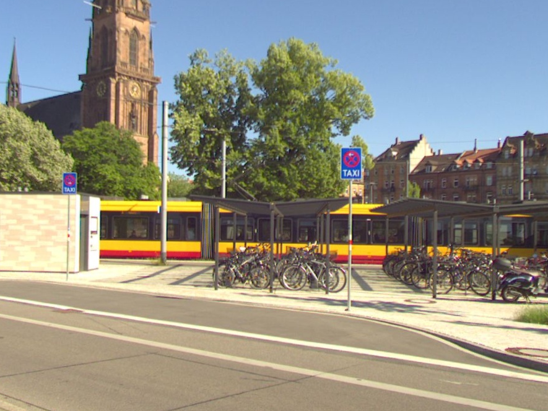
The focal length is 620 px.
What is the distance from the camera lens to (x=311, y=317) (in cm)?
1140

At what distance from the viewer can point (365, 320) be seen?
11310 millimetres

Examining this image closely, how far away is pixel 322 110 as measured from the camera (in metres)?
59.5

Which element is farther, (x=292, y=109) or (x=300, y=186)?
(x=292, y=109)

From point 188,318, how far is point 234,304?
223 centimetres

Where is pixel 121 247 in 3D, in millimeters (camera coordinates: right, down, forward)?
(-8341, 2209, 33068)

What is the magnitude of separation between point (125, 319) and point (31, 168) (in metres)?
65.8

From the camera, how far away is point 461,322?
11658mm

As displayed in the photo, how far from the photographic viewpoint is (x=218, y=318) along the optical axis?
11349 mm

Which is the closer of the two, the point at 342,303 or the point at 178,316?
the point at 178,316

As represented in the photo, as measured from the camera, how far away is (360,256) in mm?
32584

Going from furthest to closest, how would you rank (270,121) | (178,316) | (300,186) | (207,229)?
(270,121), (300,186), (207,229), (178,316)

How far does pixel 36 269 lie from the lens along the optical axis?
70.8 ft

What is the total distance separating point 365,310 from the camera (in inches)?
509

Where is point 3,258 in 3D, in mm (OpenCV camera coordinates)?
(-9764, 1855, 21614)

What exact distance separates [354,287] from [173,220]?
1618 cm

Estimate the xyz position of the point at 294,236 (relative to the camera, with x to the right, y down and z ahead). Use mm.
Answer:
(1025, 1615, 32756)

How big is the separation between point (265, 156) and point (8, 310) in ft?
156

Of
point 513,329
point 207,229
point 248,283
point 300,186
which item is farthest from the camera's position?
point 300,186

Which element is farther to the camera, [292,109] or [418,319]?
[292,109]

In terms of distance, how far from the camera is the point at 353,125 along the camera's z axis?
62.0m

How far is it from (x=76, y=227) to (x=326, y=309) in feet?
39.8

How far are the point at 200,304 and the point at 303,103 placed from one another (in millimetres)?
50470
